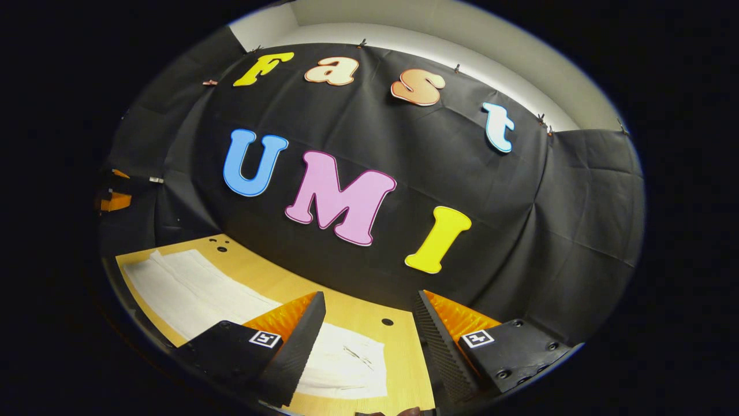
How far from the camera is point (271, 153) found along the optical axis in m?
0.701

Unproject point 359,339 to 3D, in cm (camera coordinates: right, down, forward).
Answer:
(-3.8, 49.2, 49.9)

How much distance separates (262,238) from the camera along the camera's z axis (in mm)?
799

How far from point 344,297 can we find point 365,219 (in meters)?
0.435

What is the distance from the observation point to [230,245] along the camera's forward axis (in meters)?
0.811

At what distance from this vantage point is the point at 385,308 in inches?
30.73

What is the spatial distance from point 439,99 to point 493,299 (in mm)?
1040

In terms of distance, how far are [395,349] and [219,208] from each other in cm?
114.4

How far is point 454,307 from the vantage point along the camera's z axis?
10.2 centimetres

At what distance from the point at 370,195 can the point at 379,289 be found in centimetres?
48.1

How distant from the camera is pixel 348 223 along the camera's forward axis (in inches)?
29.12

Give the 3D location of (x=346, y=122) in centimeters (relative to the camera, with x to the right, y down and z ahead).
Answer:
(-9.9, -41.6, 67.2)

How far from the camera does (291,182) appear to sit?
72.5cm

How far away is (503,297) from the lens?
61.6 cm

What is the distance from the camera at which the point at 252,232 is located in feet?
2.622

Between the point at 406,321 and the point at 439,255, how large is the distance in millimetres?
374

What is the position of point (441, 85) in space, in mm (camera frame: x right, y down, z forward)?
(311, -633, 585)

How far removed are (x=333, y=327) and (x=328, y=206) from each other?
0.529m
